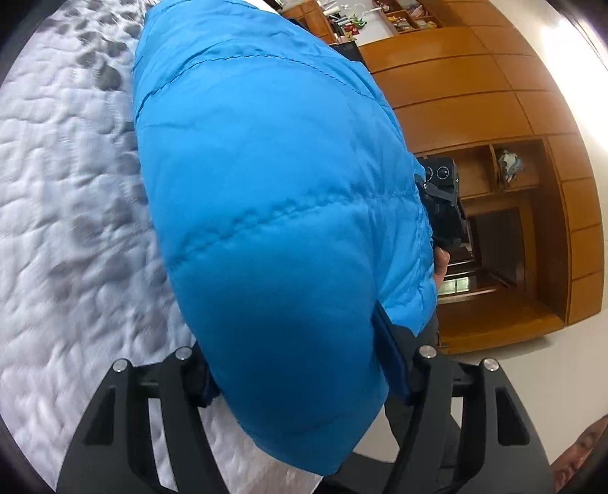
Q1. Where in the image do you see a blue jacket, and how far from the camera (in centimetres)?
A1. (x=274, y=212), 6.7 centimeters

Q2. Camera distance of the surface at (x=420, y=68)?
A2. 115.3 centimeters

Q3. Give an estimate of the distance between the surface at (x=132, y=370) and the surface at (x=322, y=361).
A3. 7.7 centimeters

